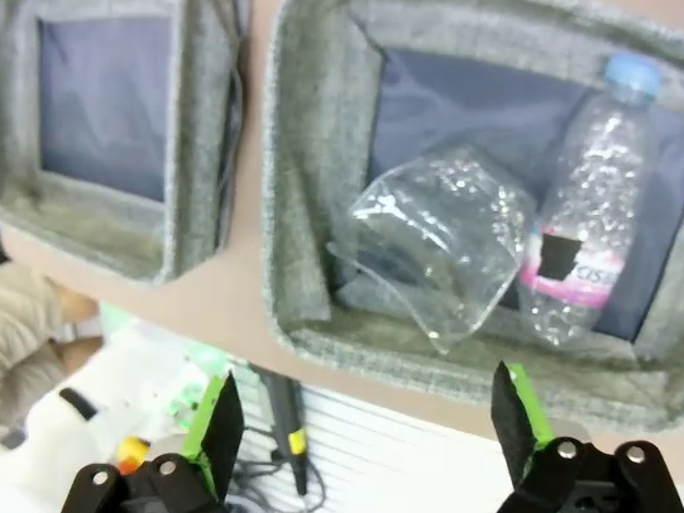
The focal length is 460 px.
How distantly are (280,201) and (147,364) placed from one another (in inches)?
17.08

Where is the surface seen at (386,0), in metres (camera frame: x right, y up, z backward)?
(0.025, 0.146, -0.236)

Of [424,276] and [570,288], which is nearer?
[570,288]

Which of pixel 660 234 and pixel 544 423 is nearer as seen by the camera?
pixel 544 423

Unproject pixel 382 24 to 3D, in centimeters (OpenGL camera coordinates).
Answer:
(2.4, 13.9, -25.4)

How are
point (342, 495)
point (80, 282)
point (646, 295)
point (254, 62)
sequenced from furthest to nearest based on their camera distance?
1. point (342, 495)
2. point (80, 282)
3. point (254, 62)
4. point (646, 295)

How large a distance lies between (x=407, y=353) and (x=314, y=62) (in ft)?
0.603

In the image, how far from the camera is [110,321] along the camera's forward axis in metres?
0.670

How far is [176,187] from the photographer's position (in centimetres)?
27.7

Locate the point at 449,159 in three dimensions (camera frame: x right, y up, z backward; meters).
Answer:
(0.064, 0.058, -0.268)

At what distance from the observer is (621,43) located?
0.647ft

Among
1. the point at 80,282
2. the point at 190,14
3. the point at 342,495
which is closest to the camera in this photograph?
the point at 190,14

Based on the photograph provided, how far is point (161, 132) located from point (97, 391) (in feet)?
1.137

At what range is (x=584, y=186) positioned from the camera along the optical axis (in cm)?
22.5

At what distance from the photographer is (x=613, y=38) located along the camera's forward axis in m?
0.195

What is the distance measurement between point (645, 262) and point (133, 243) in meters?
0.388

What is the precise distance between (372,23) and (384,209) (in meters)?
0.115

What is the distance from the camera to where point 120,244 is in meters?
0.357

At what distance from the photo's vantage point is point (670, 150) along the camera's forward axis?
0.744 ft

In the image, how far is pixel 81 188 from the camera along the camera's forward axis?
1.318 ft

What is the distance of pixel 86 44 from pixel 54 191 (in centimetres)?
15.9

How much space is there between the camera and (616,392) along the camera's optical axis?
9.94 inches
